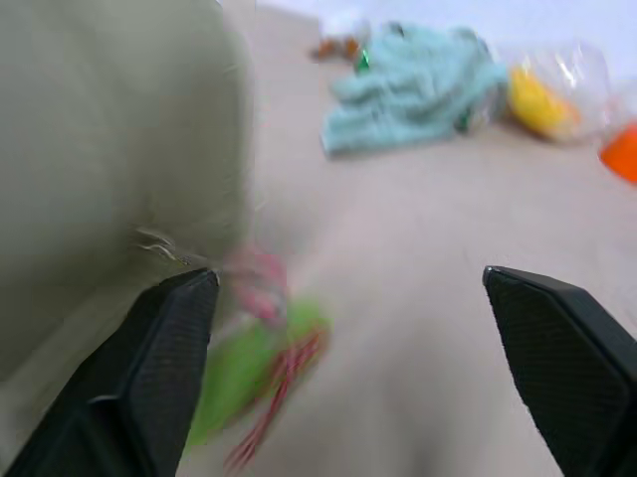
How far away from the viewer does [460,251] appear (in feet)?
0.834

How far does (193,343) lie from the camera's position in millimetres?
81

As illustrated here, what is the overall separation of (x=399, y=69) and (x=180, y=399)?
37.4 cm

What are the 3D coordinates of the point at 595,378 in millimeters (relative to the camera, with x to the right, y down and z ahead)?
(45, 22, 62)

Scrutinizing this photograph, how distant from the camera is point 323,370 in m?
0.173

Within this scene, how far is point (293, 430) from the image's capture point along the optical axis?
151 millimetres

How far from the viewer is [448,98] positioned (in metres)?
0.376

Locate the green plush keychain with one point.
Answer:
(250,369)

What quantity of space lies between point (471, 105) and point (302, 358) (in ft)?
1.109

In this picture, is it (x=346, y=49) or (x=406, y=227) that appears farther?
(x=346, y=49)

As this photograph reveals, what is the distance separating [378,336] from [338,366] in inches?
1.03

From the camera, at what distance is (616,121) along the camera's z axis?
42.7 centimetres

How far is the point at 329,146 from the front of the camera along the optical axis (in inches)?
12.77

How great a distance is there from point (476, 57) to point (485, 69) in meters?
0.019

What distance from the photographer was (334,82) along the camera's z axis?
1.370 feet

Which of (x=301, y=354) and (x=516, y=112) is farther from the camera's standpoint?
(x=516, y=112)

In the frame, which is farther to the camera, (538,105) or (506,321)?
(538,105)

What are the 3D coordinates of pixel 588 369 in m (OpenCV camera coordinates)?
(0.045, 0.021, 0.064)
